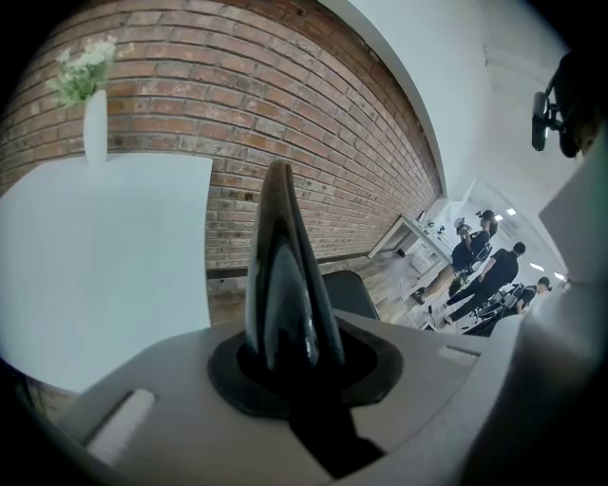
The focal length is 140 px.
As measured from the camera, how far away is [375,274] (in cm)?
167.1

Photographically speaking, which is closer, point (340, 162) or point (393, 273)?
point (340, 162)

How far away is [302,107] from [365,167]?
51.9 cm

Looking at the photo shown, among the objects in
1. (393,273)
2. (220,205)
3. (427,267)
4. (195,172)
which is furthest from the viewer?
(427,267)

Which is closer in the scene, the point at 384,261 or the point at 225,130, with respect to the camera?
the point at 225,130

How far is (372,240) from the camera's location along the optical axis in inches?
65.65

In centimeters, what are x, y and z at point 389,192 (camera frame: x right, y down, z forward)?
(71.3, -40.7, 108.4)

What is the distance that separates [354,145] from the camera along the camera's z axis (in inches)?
25.17

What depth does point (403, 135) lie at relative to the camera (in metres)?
0.703

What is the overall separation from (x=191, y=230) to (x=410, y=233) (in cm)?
303.6

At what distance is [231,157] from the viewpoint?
17.62 inches

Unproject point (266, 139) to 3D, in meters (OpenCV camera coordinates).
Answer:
(-0.144, -0.377, 0.460)

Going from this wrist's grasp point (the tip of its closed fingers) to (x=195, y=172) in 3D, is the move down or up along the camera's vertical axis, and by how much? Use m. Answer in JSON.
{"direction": "up", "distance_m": 0.235}

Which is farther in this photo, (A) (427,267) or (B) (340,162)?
(A) (427,267)

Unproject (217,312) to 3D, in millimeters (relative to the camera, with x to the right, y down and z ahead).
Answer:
(-505, 420, 695)

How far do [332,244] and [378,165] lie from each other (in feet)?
2.382

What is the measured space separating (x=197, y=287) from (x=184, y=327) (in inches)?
1.72

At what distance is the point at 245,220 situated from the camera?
0.675m

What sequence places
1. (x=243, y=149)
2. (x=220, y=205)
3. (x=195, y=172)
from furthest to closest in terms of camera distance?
1. (x=220, y=205)
2. (x=243, y=149)
3. (x=195, y=172)

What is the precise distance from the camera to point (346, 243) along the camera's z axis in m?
1.375

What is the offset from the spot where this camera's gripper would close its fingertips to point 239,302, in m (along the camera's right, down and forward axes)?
(-0.413, 0.336, 0.694)

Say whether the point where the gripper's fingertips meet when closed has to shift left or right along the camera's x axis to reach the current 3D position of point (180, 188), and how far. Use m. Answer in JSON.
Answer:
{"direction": "left", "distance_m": 0.268}

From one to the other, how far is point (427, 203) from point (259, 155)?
2.538 metres

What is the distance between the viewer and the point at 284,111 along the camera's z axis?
41.1 cm

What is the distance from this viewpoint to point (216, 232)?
2.085 ft

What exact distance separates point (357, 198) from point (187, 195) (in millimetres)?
969

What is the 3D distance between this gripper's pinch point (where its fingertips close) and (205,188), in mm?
331
